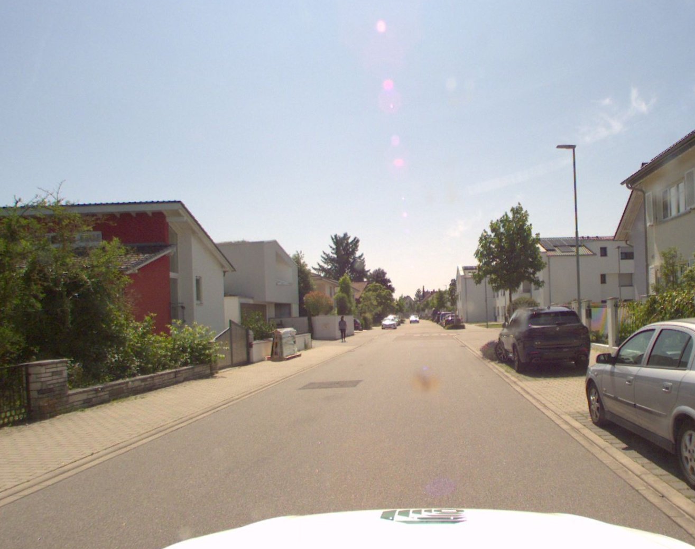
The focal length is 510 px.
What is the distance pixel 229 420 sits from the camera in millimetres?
8553

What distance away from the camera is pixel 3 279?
11.7 meters

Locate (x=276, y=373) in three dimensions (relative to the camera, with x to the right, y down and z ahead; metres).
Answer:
(-2.05, 3.02, 15.83)

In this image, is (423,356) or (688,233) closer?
(688,233)

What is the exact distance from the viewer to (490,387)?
10633 mm

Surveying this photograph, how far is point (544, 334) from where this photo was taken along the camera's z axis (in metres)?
12.1

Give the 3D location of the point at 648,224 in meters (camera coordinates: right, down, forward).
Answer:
(12.06, -1.97, 19.24)

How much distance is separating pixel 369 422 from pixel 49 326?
8089 millimetres

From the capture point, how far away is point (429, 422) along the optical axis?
24.0ft

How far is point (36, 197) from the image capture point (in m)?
12.3

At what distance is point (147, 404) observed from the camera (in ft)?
33.8

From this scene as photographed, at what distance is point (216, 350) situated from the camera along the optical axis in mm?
15280

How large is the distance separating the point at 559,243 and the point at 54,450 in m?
56.4

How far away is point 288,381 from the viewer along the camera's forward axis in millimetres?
13754

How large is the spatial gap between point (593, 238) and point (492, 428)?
58.1 metres

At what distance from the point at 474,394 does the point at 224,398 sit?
5224 millimetres

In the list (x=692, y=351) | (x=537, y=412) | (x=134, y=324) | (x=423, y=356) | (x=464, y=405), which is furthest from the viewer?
(x=423, y=356)

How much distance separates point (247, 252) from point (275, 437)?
97.1ft

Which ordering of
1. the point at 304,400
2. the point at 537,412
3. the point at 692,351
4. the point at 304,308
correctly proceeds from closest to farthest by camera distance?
1. the point at 692,351
2. the point at 537,412
3. the point at 304,400
4. the point at 304,308

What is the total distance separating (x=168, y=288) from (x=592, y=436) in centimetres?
1994

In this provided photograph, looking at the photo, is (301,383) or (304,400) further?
(301,383)

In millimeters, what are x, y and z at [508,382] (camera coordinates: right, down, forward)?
(3796, 2489, 11399)

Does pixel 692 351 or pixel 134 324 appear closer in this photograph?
pixel 692 351
